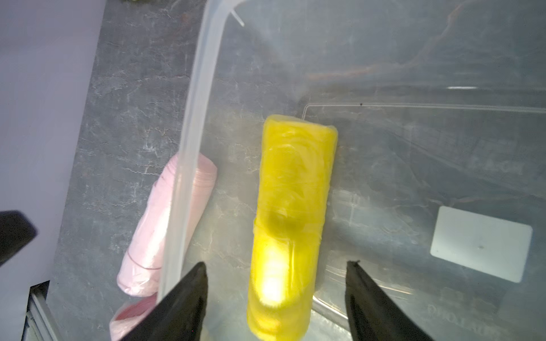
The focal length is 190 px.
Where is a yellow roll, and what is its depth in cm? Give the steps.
Position in the image: (298, 143)
Endpoints: (254, 225), (321, 233)
Size in the image = √((321 - 254)² + (233 - 225)²) = 67 px
Physical size ≈ 4.2 cm
Distance from the camera = focal length × physical size / size in the image = 190 × 4.2 / 67 = 11.9 cm
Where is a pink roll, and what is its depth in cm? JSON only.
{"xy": [143, 258], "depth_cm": 17.4}
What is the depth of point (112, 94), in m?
0.303
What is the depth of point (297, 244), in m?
0.110
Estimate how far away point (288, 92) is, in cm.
16.8
